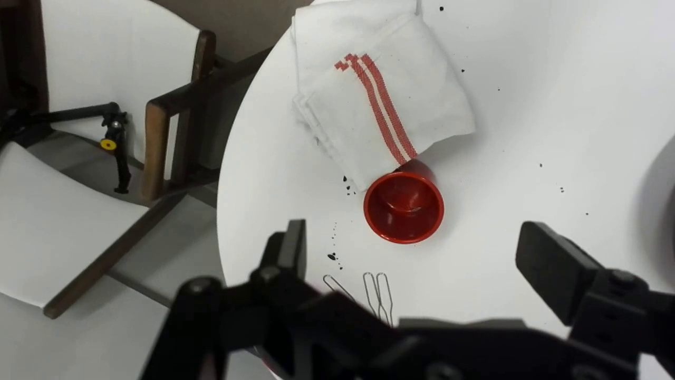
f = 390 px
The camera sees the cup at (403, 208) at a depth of 0.534 metres.
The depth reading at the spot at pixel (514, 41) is 0.437 metres.
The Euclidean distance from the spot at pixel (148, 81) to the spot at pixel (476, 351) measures 1.070 metres.
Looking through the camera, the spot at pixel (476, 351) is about 0.088 metres away.
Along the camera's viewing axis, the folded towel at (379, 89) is 0.449 metres out.
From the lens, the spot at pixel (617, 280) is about 0.113 metres away.
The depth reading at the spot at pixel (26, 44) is 1.031 metres.
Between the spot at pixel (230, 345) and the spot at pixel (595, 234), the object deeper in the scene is the spot at pixel (595, 234).
